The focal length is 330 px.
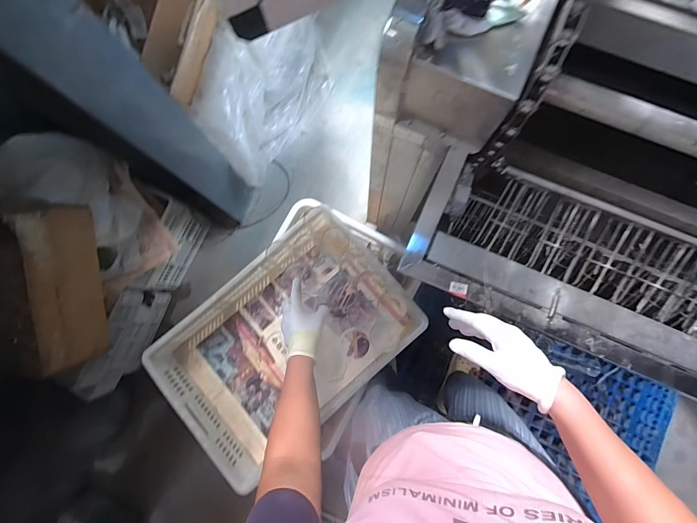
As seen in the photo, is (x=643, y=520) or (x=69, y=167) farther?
(x=69, y=167)

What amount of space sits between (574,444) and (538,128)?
1439mm

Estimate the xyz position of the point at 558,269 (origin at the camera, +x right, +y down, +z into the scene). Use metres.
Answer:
(0.494, 0.018, 0.781)

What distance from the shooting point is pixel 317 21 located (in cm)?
180.5

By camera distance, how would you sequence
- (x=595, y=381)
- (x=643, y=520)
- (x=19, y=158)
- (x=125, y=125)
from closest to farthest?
(x=643, y=520), (x=125, y=125), (x=19, y=158), (x=595, y=381)

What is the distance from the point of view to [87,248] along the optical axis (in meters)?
1.095

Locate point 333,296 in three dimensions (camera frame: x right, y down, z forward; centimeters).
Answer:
(-4.1, 9.7, 91.9)

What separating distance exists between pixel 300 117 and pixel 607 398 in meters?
1.943

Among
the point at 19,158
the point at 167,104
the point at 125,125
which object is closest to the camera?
the point at 125,125

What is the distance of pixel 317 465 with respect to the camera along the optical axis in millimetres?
474

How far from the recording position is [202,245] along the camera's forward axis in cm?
171.3

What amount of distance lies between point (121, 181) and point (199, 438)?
1056 mm

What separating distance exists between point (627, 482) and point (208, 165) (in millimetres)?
1325

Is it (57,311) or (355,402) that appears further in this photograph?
(57,311)

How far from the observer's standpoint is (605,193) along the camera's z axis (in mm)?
1017

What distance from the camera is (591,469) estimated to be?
1.211 ft

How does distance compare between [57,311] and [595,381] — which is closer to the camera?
[57,311]

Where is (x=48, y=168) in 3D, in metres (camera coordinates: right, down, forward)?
(-1.112, -0.345, 1.232)

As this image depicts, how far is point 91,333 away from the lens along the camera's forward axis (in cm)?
116.8

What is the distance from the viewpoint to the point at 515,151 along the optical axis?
1.063m

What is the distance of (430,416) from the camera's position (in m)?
0.609

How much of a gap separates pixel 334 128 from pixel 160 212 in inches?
37.47

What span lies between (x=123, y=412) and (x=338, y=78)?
205.3 cm
